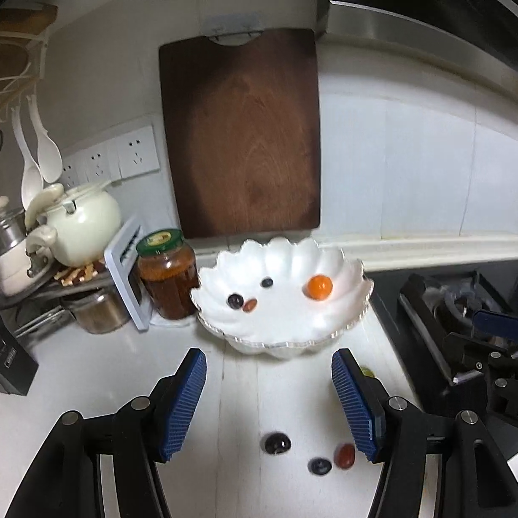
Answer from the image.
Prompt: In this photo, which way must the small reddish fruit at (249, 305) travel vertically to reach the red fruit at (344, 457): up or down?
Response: down

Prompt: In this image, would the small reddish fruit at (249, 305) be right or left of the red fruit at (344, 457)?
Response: left

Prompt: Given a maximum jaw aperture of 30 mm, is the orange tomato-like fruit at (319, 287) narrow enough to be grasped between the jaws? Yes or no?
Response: No

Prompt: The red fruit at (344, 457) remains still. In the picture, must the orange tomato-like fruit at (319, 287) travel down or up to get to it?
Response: down

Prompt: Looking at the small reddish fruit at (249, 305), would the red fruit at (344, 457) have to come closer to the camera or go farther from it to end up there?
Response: farther

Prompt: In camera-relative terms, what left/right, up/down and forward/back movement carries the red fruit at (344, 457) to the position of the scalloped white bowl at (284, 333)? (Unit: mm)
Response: 57 left, then 112 up, then 167 forward

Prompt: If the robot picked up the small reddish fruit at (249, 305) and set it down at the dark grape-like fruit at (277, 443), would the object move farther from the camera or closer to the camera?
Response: closer

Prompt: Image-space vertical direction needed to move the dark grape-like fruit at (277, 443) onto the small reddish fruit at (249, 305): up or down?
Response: up

